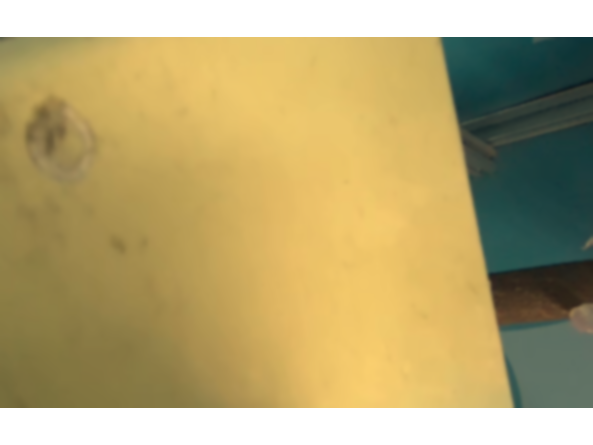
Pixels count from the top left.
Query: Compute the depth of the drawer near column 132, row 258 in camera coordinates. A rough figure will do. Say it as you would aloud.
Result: Six centimetres.
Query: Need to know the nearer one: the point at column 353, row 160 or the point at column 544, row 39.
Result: The point at column 353, row 160.
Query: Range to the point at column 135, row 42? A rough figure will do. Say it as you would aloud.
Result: Six centimetres.
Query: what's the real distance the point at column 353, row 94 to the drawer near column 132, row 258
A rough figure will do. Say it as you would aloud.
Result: Seven centimetres.
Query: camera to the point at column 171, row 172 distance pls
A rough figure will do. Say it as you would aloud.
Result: Seven centimetres.
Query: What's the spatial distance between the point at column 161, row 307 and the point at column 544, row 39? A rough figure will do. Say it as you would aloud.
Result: Fifty-nine centimetres.
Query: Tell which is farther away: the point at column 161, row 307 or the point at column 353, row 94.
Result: The point at column 353, row 94.
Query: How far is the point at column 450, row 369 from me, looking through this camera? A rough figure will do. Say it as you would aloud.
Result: Seventeen centimetres.
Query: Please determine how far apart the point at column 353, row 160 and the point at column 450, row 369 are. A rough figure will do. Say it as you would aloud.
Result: Nine centimetres.
